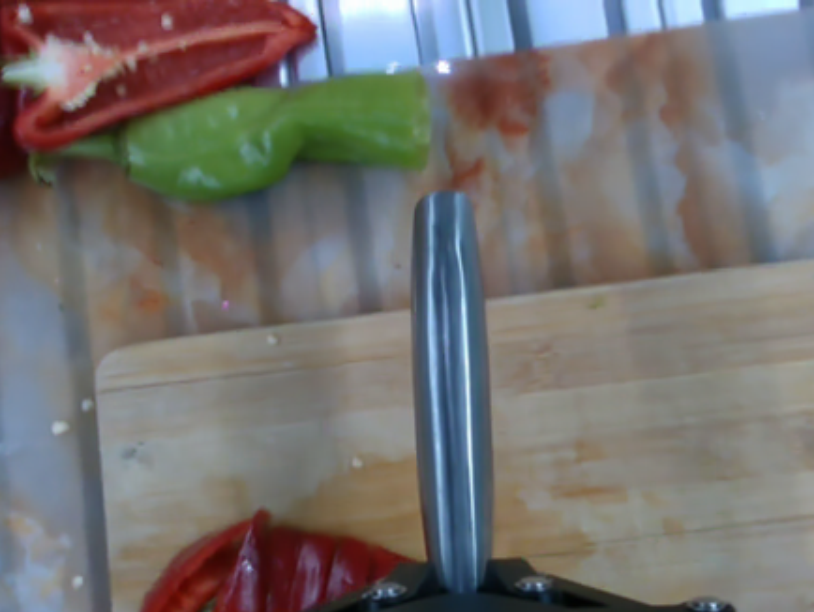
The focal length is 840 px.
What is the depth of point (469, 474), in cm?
15.5
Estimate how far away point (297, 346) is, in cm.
32.9
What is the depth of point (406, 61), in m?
0.360
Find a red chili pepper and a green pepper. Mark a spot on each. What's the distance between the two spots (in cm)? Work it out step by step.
Red chili pepper: at (130, 57), depth ≈ 33.1 cm
Green pepper: at (212, 149), depth ≈ 33.0 cm
Difference in the image plane ≈ 4.8 cm
Depth difference = 33.1 - 33.0 = 0.1 cm
Total distance = √(difference in the image plane² + depth difference²) = √(4.8² + 0.1²) = 4.8 cm
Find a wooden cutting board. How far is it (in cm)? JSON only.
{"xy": [751, 423], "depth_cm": 31.7}
